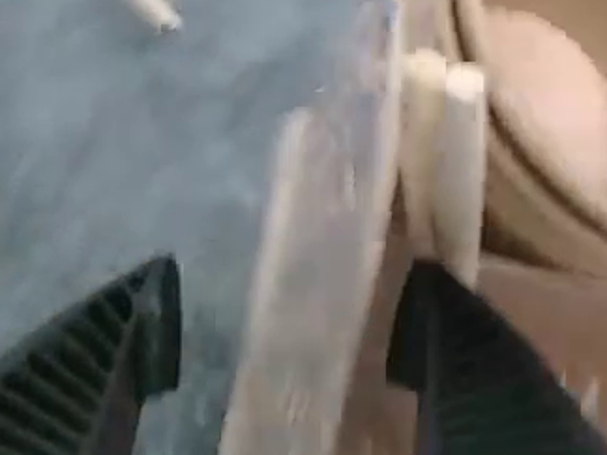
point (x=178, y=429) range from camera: 0.247 m
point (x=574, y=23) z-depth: 0.267 m
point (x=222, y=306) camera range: 0.256 m
